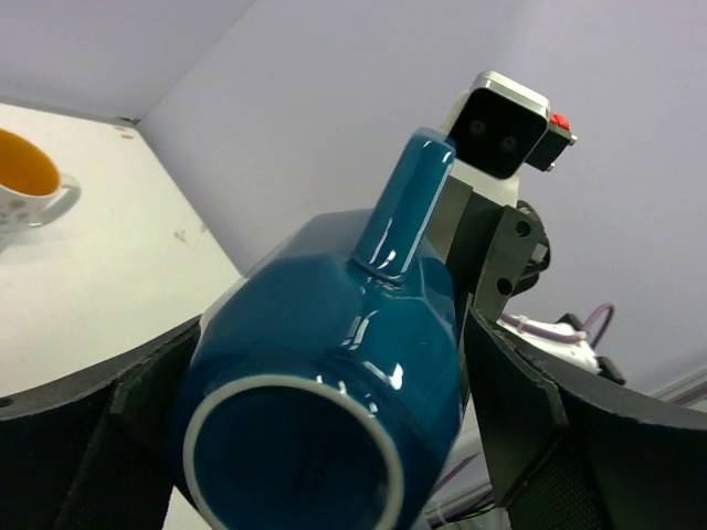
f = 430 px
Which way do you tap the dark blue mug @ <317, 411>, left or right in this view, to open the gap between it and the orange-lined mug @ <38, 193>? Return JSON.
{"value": "right"}
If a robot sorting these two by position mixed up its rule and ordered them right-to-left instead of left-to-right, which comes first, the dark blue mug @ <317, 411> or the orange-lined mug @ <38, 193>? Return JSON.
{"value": "the dark blue mug"}
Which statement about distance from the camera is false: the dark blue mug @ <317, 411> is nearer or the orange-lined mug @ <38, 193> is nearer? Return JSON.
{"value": "the orange-lined mug is nearer"}
